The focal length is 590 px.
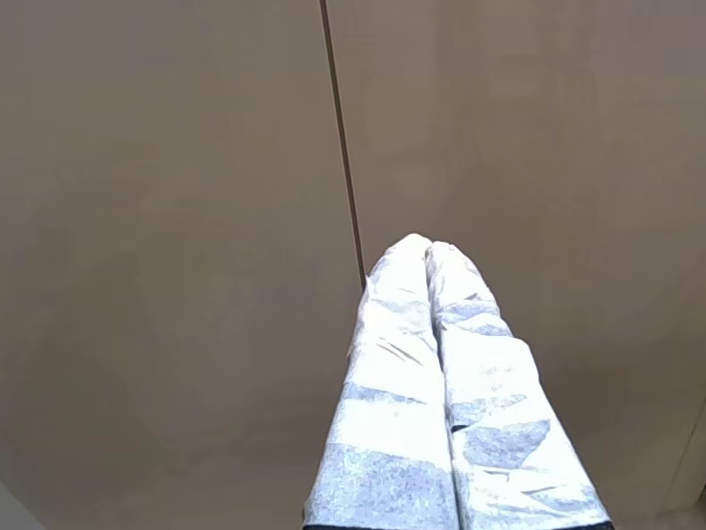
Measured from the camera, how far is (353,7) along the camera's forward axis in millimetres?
465

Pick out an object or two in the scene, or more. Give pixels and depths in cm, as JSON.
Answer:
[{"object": "cabinet doors", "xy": [156, 230], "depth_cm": 57.2}]

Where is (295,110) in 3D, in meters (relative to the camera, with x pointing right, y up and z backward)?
(-0.049, 0.132, -0.511)

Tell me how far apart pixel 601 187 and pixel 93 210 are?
0.489 metres

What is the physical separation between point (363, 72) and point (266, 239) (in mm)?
189

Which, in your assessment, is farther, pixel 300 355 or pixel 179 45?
pixel 300 355

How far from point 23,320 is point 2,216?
13.0cm

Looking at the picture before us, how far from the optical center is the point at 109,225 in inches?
22.14

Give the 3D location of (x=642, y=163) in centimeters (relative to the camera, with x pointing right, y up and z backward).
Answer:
(28.5, 10.0, -57.5)

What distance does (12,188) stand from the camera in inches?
20.91

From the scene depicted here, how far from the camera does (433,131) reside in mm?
535

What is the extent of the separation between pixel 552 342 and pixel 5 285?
0.608m

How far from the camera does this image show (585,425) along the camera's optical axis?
2.721 ft

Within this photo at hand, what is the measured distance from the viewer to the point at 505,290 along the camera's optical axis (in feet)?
2.155

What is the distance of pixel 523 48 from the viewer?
1.628 ft

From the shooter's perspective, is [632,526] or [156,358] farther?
[632,526]

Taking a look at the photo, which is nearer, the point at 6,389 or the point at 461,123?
the point at 461,123

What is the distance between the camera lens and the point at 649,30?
0.495 metres
